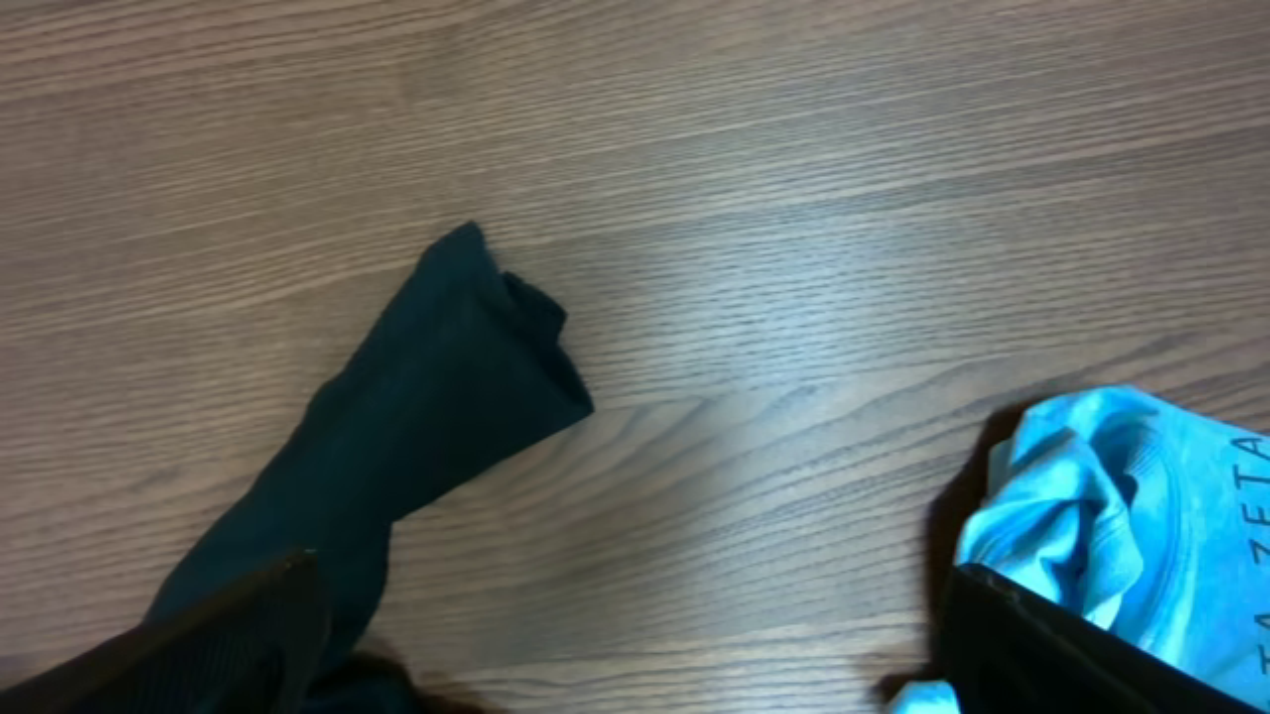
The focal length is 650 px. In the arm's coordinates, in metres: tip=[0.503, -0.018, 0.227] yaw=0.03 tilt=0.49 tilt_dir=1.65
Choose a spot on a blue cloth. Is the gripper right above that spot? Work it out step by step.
Blue cloth: at (1122, 518)
Where the gripper would land: (648, 442)
Offset right in the picture ~ 0.215 m
Offset up in the picture ~ -0.030 m
Picture right, in the arm's axes = (cos(yaw), sin(yaw)) = (cos(0.03), sin(0.03)) = (1.000, 0.030)
Picture up, in the arm's axes = (-sin(yaw), cos(yaw)) = (-0.030, 1.000)
Move = offset right * picture right + offset up * picture up = 0.215 * (1.000, 0.030) + (-0.030) * (-0.030, 1.000) = (0.216, -0.024) m
Goal = tip + move = (0.503, -0.018) + (0.216, -0.024) = (0.719, -0.042) m
Distance to move = sqrt(0.216**2 + (-0.024)**2) = 0.217 m
Lined up (within 0.02 m)? 0.217 >= 0.02, so no
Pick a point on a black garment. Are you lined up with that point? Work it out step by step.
Black garment: at (457, 387)
Where the gripper would land: (648, 442)
Offset right in the picture ~ -0.083 m
Offset up in the picture ~ 0.027 m
Picture right, in the arm's axes = (cos(yaw), sin(yaw)) = (cos(0.03), sin(0.03)) = (1.000, 0.030)
Picture up, in the arm's axes = (-sin(yaw), cos(yaw)) = (-0.030, 1.000)
Move = offset right * picture right + offset up * picture up = -0.083 * (1.000, 0.030) + 0.027 * (-0.030, 1.000) = (-0.084, 0.025) m
Goal = tip + move = (0.503, -0.018) + (-0.084, 0.025) = (0.419, 0.007) m
Distance to move = sqrt((-0.084)**2 + 0.025**2) = 0.088 m
Lined up (within 0.02 m)? 0.088 >= 0.02, so no
